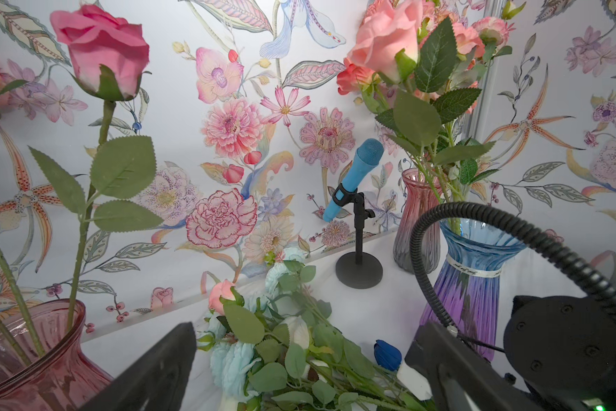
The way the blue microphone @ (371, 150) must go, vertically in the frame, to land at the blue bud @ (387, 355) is down.
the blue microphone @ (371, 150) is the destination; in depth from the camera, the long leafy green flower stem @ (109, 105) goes farther
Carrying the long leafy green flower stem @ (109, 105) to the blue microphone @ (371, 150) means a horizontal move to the right in the frame.
